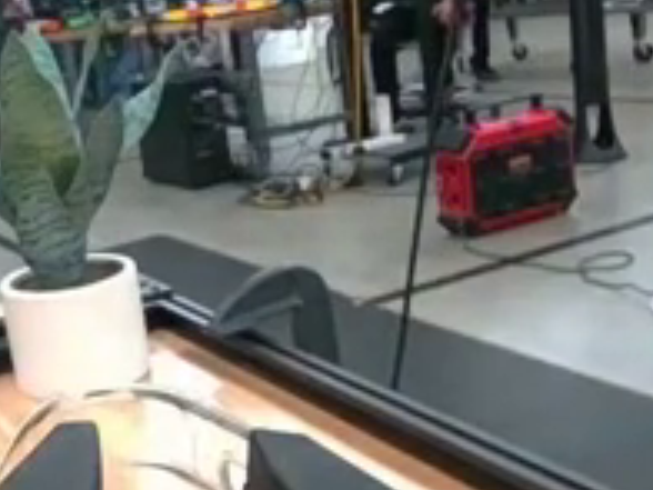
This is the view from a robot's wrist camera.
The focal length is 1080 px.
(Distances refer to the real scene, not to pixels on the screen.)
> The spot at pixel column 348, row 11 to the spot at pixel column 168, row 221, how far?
approx. 105.6 cm
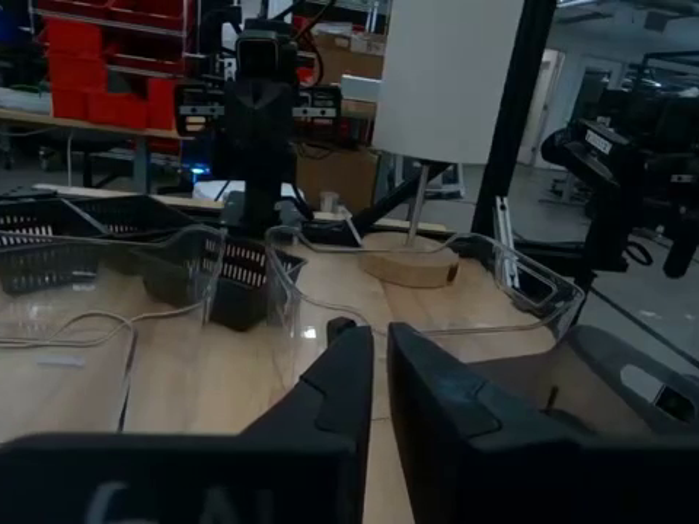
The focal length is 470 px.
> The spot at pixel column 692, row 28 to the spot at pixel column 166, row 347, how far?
approx. 553.0 cm
